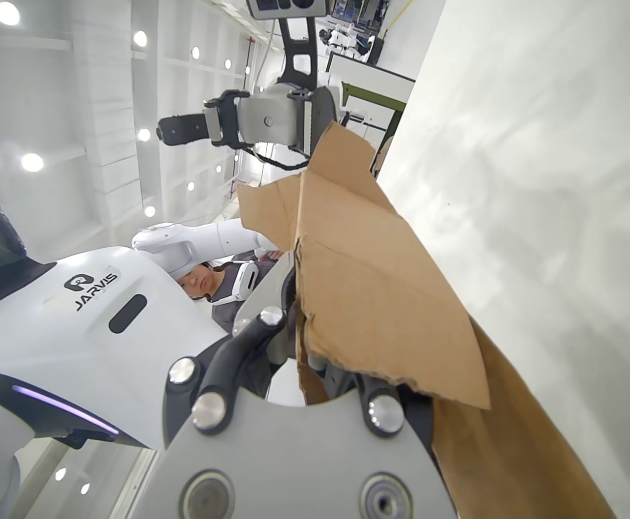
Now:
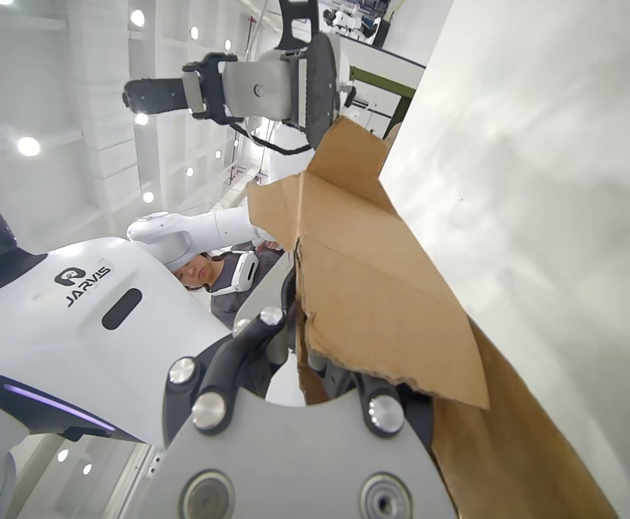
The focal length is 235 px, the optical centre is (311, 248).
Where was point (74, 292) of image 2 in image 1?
[82, 297]
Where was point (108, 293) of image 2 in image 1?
[114, 298]
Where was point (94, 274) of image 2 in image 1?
[102, 280]
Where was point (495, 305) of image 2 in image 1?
[480, 299]
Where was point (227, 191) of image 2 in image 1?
[227, 205]
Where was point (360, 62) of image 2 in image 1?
[355, 80]
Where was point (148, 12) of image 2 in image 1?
[151, 32]
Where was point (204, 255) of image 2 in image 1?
[205, 265]
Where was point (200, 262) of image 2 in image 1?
[202, 272]
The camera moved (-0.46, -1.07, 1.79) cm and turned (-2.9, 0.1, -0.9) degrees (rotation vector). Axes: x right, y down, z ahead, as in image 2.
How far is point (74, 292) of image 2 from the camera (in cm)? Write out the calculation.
In image 1: (82, 297)
Lens distortion: too large to triangulate
Depth ≈ 28.5 cm
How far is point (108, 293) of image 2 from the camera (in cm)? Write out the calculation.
In image 1: (114, 298)
Lens distortion: too large to triangulate
Depth ≈ 30.9 cm
